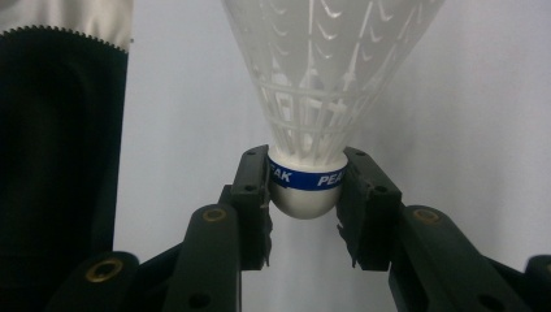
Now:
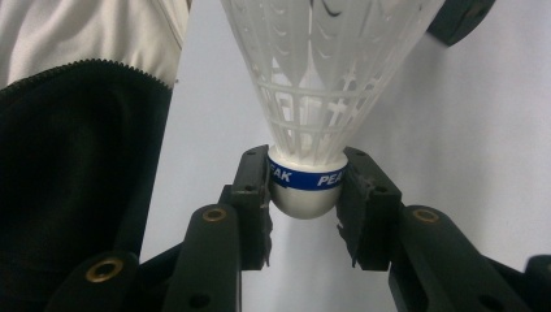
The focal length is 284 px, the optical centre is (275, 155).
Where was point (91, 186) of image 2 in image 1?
[58, 166]
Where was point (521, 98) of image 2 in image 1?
[522, 11]
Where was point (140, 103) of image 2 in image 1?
[102, 73]
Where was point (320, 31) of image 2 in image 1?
moved
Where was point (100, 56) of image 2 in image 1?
[48, 24]
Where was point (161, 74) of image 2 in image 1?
[122, 42]
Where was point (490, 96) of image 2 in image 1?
[484, 15]
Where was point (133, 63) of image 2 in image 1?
[88, 30]
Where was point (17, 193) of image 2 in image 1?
out of view
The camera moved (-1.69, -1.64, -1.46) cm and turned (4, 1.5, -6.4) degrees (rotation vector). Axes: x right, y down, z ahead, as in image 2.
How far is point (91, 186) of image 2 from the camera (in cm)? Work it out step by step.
Same point in image 1: (58, 166)
Lens distortion: small
Without the rotation = (58, 166) rotated by (-4, -1.5, 6.4) degrees = (45, 161)
Shift in x = 45 - 91 = -46 px
Pixels from centre = 45 - 275 = -230 px
Depth = (focal length * move right - pixels from centre * move ahead) / shift = (284 * (-1.69) - (-230) * (-1.46)) / (-46) = (-479.96 - 335.8) / (-46) = -815.76 / (-46) = 17.7 cm
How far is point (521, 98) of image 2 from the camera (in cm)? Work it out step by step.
Same point in image 1: (522, 11)
Lens distortion: small
Without the rotation = (522, 11) rotated by (-4, -1.5, 6.4) degrees = (515, 64)
Shift in y = 64 - 98 = -34 px
Pixels from centre = 64 - 155 = -91 px
Depth = (focal length * move down - pixels from centre * move ahead) / shift = (284 * (-1.64) - (-91) * (-1.46)) / (-34) = (-465.76 - 132.86) / (-34) = -598.62 / (-34) = 17.6 cm
